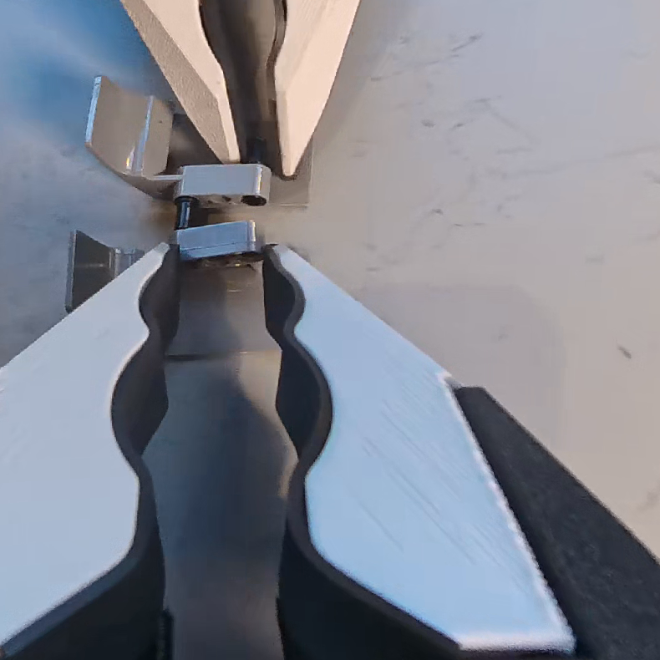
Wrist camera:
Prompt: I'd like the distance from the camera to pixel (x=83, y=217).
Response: 16.5 centimetres

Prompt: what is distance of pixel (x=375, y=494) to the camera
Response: 8.0 centimetres

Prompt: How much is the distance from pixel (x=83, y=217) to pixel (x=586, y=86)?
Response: 13.3 centimetres

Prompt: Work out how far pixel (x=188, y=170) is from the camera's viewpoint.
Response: 15.4 centimetres

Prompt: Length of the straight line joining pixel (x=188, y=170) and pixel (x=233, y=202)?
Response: 1.3 centimetres

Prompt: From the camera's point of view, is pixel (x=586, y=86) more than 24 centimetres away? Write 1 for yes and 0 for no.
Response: 0

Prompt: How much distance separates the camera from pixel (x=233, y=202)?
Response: 15.9 centimetres

